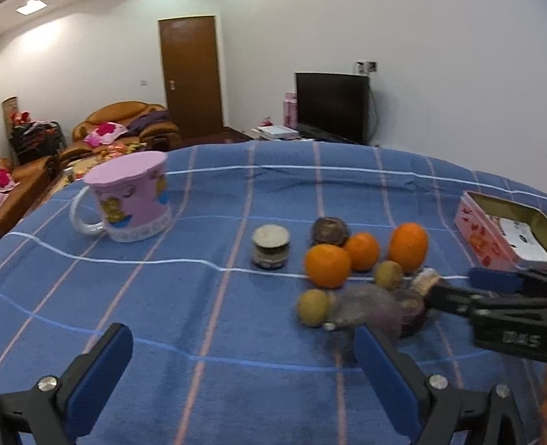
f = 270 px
1. How far away from the viewer does the point at 340,338 sit?
~0.17 meters
2. How far is the point at 378,196 from me, looking through this camera?
~0.34 meters
3. Checking: how far is the point at 365,104 from my camera right now?
~1.44 meters
4. camera-to-point at 37,101 minus camera-to-point at 358,106?
~1.08 meters
5. From this vantage point, how far off is the point at 144,70?
~3.28 meters
